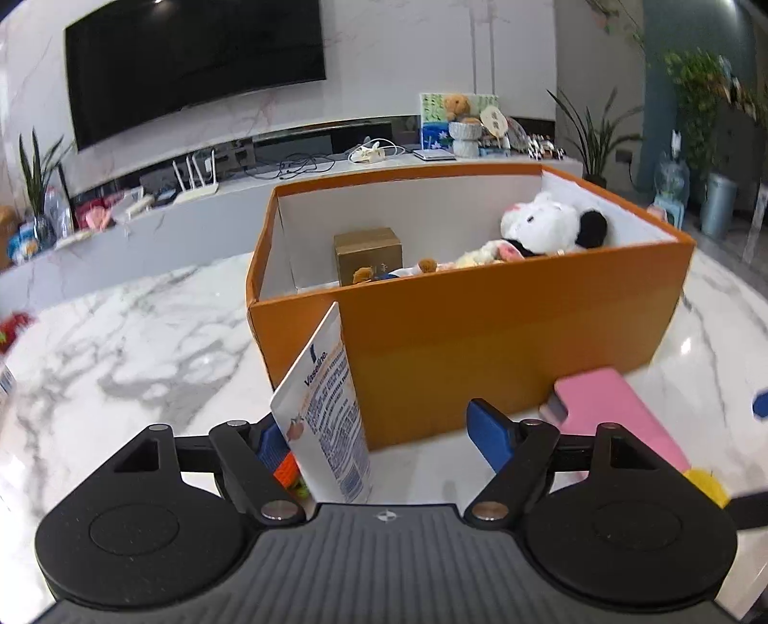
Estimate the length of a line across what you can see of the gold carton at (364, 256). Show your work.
Real size ~ 5.8 cm
Edge pixels: (336, 260), (401, 251)
Size in the image = sqrt((401 - 336)**2 + (260 - 251)**2) = 66 px
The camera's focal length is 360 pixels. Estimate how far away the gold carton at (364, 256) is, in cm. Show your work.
Distance = focal length * real size / size in the image = 360 * 5.8 / 66 = 31.6 cm
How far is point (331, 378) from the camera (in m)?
0.14
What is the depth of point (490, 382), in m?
0.20
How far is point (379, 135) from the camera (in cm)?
149.1
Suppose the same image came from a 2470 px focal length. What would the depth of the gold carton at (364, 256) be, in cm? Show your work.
Distance = focal length * real size / size in the image = 2470 * 5.8 / 66 = 217.1 cm
